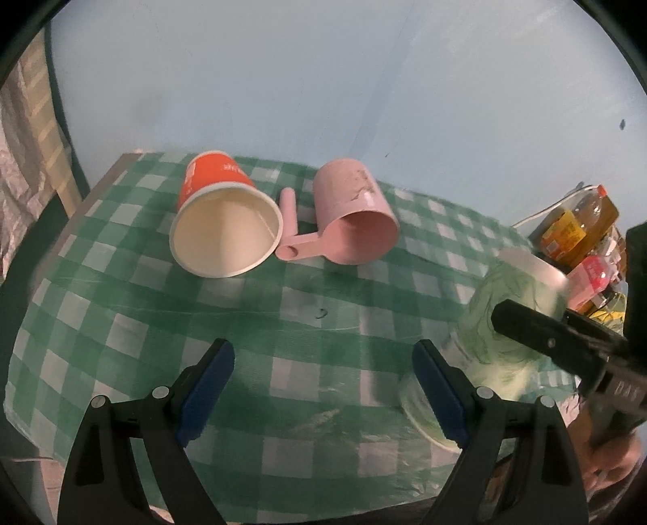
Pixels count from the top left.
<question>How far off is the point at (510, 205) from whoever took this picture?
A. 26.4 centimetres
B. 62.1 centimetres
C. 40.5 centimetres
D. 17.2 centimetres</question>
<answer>C</answer>
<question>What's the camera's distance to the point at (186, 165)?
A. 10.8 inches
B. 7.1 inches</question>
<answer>A</answer>
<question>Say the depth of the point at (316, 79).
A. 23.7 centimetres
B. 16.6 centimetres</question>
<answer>A</answer>
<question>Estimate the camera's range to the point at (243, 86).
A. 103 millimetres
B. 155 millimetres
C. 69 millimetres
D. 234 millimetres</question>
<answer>D</answer>
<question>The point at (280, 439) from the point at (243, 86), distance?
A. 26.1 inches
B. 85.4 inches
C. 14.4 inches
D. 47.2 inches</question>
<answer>C</answer>
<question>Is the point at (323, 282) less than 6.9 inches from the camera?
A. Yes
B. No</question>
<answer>B</answer>
